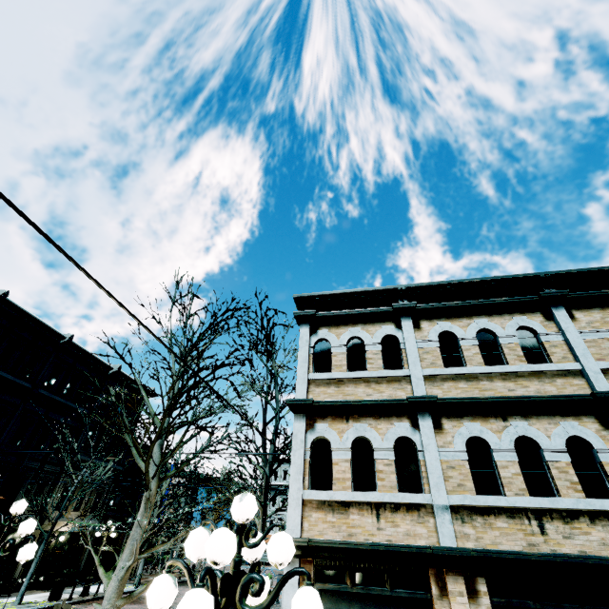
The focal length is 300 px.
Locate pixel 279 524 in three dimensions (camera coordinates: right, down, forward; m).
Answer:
(-0.23, 1.97, 2.72)

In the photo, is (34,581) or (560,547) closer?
(560,547)

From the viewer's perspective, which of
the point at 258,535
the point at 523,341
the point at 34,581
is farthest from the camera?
the point at 34,581

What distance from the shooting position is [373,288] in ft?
31.0

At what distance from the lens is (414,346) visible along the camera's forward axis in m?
8.29

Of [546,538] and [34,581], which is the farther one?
[34,581]

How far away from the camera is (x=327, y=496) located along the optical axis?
665 cm

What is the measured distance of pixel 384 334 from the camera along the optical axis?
886 centimetres

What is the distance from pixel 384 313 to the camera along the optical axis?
364 inches

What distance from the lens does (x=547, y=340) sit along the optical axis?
25.7 ft

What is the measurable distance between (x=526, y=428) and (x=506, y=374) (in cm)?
130

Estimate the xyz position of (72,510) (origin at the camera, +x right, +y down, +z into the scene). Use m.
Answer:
(-16.68, 14.83, 21.92)

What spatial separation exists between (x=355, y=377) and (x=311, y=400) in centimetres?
135

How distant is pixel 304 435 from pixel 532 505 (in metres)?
4.72

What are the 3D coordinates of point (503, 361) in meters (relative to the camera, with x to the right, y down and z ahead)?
(5.18, 1.47, 7.91)

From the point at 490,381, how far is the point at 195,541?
7.37 meters

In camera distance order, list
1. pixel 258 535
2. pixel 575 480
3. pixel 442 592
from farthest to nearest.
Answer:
1. pixel 575 480
2. pixel 442 592
3. pixel 258 535

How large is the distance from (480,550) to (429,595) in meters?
1.24

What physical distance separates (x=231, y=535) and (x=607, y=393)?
822cm

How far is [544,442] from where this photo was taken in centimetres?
653

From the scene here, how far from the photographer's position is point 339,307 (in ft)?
32.0

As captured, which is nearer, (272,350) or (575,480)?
(575,480)

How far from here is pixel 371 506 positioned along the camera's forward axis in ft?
21.2
